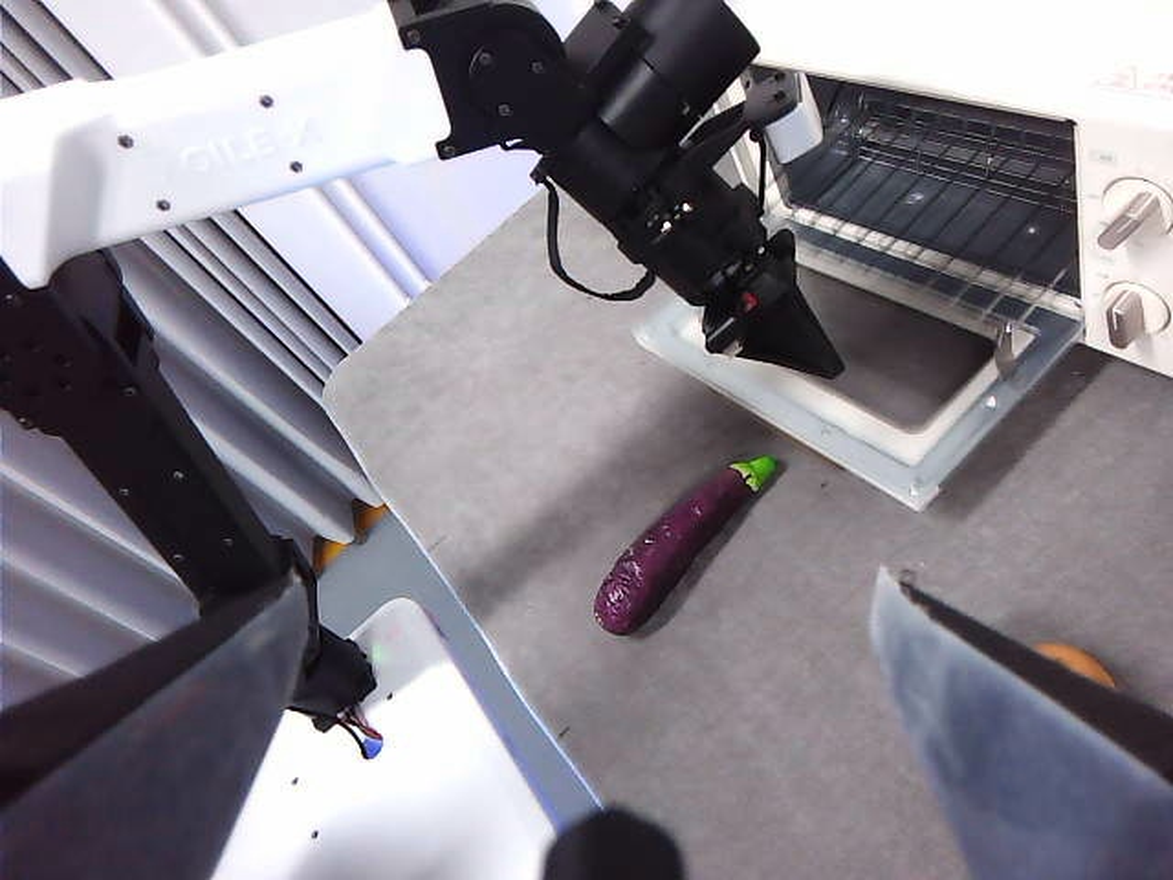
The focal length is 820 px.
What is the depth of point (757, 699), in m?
0.512
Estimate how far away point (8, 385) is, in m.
0.384
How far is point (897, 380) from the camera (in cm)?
60.3
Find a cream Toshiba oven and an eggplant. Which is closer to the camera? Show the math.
Cream Toshiba oven: at (966, 175), depth ≈ 64.3 cm
Eggplant: at (649, 569), depth ≈ 55.4 cm
Depths: 55.4 < 64.3
Closer to the camera: eggplant
